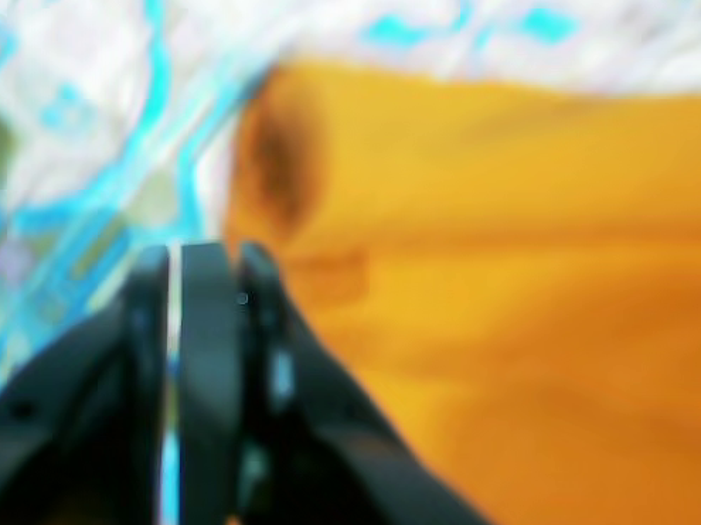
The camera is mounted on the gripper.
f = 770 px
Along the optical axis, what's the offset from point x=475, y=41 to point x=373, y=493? About -15 centimeters
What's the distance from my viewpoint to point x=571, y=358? About 22 centimeters
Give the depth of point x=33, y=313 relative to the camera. About 18 centimeters
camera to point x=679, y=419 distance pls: About 22 centimeters
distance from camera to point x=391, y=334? About 20 centimeters
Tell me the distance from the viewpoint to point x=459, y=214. About 20 centimeters
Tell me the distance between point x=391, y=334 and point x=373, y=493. About 13 centimeters
